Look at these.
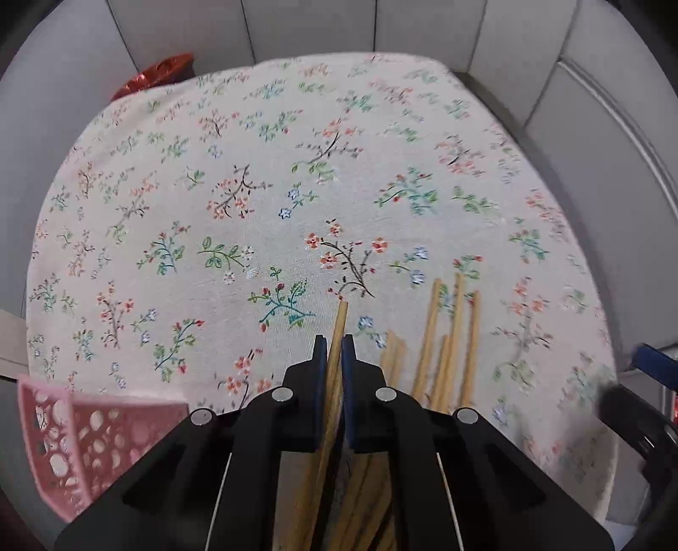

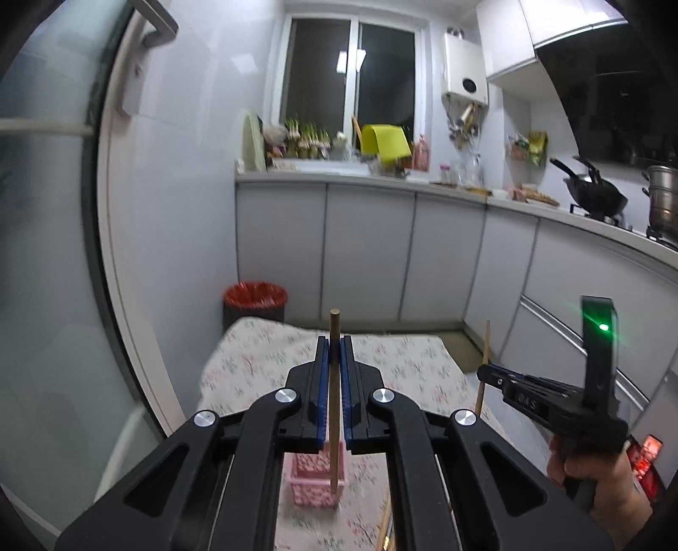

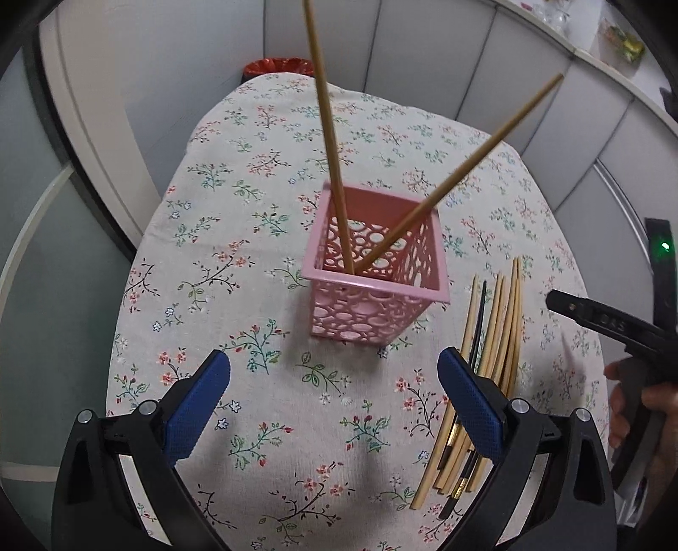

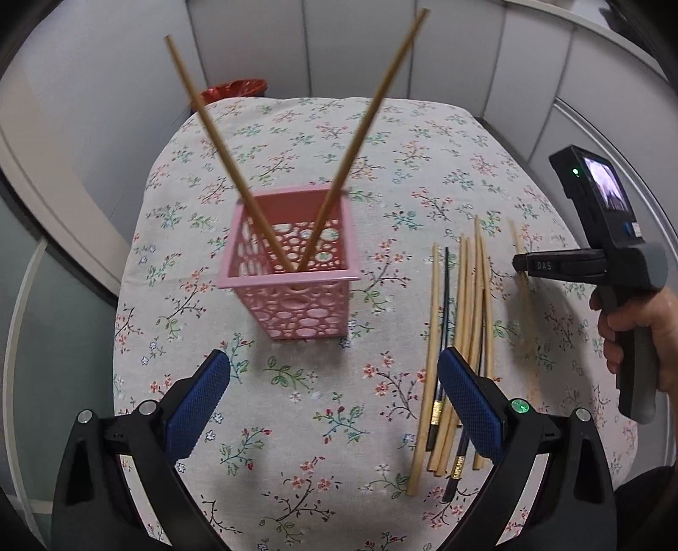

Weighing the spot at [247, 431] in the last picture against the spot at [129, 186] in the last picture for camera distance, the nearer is the spot at [247, 431] in the last picture.
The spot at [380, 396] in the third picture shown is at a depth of 19.2 cm.
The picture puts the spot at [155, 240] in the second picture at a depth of 50.0 cm.
